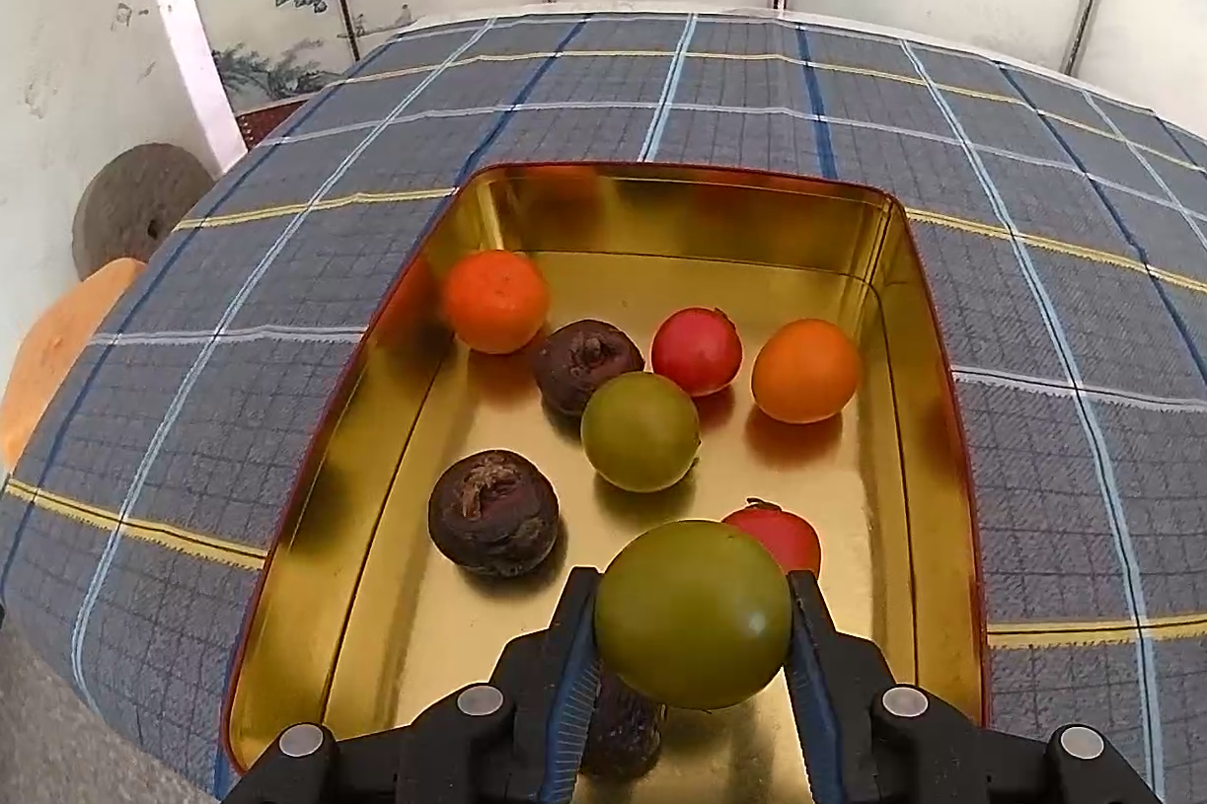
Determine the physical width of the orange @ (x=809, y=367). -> 3.6 centimetres
